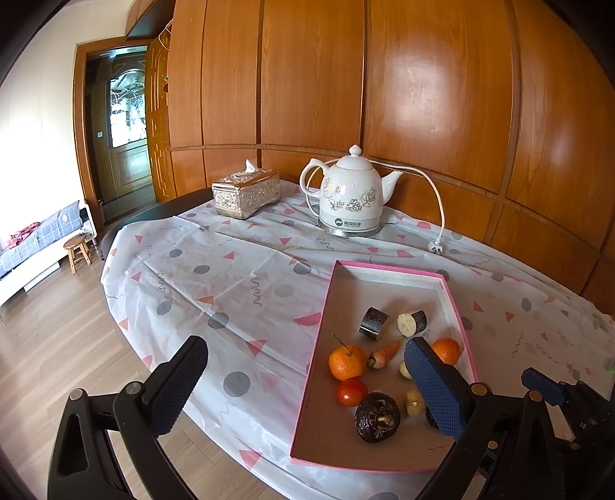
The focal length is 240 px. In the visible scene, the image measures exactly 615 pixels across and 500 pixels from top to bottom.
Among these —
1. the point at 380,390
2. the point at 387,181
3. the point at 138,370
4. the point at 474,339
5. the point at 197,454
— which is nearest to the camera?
the point at 380,390

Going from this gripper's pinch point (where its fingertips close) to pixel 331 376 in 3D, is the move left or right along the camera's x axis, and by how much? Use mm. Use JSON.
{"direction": "right", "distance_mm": 28}

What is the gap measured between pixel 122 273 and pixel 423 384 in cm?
51.9

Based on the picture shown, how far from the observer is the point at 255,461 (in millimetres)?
173

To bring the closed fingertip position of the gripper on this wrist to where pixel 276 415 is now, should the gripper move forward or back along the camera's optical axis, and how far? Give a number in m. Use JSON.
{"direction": "forward", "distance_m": 0.069}

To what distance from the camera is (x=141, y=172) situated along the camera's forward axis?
9.892 ft

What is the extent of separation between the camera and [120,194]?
2.83 m

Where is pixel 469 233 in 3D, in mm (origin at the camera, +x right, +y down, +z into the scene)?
(410, -87, 485)

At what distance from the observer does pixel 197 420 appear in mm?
209

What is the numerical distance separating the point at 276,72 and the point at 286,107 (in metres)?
0.13

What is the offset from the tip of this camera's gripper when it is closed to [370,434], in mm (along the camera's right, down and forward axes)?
(56, 109, 31)

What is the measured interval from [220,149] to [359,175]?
2.253ft

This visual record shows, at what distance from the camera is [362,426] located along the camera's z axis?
0.546 ft

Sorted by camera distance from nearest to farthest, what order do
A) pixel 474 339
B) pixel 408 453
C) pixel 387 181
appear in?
pixel 408 453
pixel 474 339
pixel 387 181

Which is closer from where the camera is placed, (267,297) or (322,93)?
(267,297)

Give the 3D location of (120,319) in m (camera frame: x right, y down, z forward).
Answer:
(-0.309, 0.086, 0.300)

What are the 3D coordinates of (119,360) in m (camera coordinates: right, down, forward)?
(-0.877, 0.436, 0.792)

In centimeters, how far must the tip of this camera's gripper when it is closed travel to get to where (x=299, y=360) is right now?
14.2

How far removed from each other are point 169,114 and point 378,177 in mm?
1209

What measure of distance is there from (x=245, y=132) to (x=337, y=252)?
62.1 cm

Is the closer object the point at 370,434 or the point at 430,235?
the point at 370,434

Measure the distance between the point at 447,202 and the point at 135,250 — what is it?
750 mm

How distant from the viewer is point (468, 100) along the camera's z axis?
0.33 metres

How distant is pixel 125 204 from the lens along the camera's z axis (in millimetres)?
2819

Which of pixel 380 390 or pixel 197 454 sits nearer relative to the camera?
pixel 380 390

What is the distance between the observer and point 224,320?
30.0 centimetres

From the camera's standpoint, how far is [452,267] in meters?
0.39
